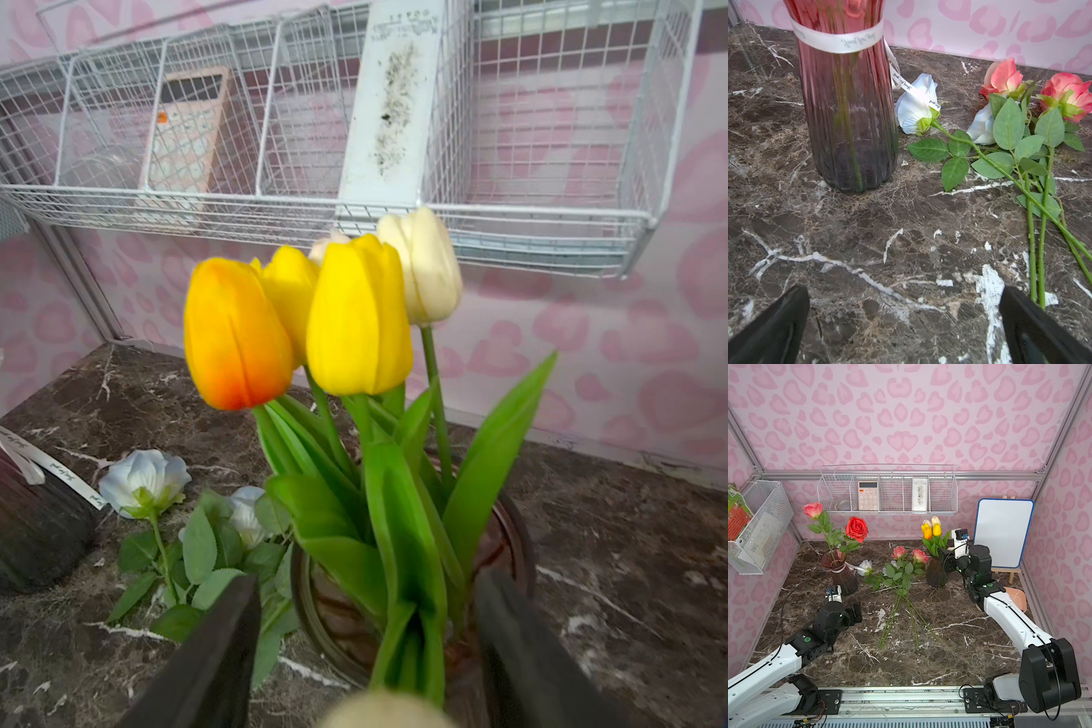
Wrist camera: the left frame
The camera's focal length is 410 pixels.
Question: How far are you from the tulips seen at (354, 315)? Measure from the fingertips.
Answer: That's about 6.5 centimeters.

